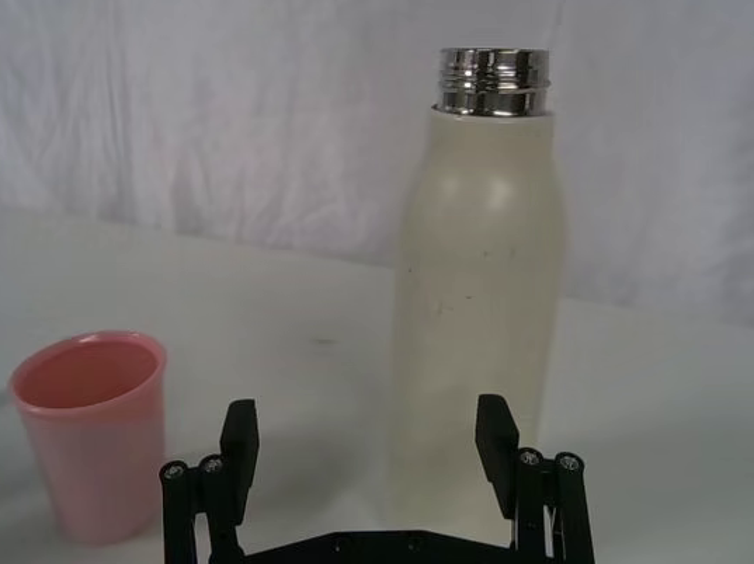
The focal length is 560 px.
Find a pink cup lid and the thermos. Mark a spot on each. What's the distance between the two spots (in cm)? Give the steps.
Pink cup lid: pixel (91, 431), depth ≈ 23.3 cm
Thermos: pixel (482, 298), depth ≈ 20.7 cm
Offset across the image ≈ 17.0 cm
Depth offset = 23.3 - 20.7 = 2.6 cm
Straight-line distance = √(offset across the image² + depth offset²) = √(17.0² + 2.6²) = 17.2 cm
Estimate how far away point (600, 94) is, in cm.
51.5
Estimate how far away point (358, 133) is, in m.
0.617
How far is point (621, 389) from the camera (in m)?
0.386
